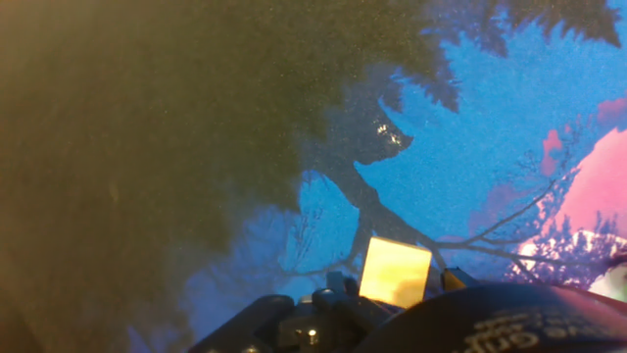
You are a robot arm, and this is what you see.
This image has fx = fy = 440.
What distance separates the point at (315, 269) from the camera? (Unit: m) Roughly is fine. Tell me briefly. I'd estimate 0.25 metres.
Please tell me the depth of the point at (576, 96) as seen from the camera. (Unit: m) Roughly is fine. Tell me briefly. Close to 0.24 metres.
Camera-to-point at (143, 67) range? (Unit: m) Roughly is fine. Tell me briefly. Close to 0.28 metres.
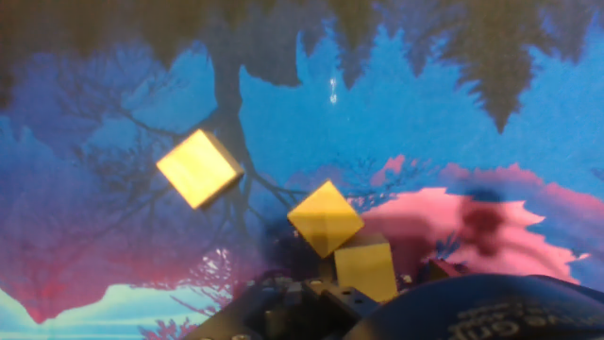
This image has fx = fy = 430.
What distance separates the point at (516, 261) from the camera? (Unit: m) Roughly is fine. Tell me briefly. I'd estimate 0.25 metres.
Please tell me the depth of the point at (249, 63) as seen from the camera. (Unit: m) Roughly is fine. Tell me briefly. Close to 0.25 metres.
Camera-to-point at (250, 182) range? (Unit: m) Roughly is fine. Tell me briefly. Close to 0.25 metres.
